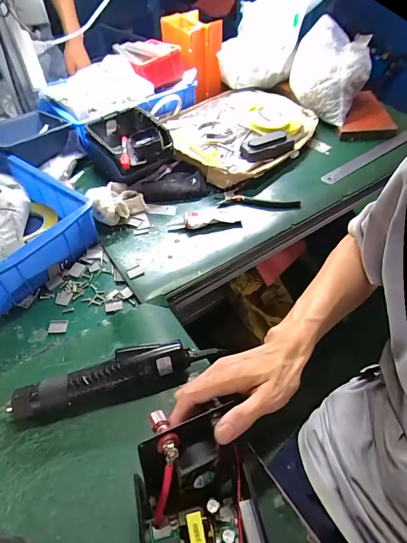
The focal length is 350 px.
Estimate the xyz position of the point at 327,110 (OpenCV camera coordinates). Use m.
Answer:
(0.252, -0.326, 0.719)

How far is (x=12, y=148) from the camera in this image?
59.1 cm

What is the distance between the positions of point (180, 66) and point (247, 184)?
12.59 inches

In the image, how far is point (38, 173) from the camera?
57.1 centimetres

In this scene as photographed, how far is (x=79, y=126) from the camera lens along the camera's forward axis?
2.164 feet

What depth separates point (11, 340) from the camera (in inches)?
18.55

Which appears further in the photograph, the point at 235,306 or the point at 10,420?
the point at 235,306

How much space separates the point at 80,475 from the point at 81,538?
53 millimetres

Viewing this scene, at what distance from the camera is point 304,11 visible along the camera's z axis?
2.454 ft

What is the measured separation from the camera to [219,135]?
28.26 inches

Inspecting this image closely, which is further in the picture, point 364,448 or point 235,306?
point 235,306

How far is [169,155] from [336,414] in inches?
20.52

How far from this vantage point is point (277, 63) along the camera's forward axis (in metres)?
0.795

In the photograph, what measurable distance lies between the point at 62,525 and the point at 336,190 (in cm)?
60.3

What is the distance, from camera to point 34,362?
0.450m

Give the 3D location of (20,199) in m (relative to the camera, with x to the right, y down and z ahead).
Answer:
(-0.288, -0.113, 0.556)

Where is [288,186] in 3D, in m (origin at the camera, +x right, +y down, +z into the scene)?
(0.155, -0.154, 0.644)

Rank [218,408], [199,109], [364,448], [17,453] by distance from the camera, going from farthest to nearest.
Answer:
[199,109]
[364,448]
[17,453]
[218,408]

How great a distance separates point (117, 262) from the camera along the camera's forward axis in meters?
0.550

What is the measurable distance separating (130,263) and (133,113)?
1.058 feet

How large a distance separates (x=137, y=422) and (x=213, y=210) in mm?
361

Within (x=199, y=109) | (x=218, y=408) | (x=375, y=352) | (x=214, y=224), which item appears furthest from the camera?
(x=375, y=352)

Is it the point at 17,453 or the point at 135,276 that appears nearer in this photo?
the point at 17,453
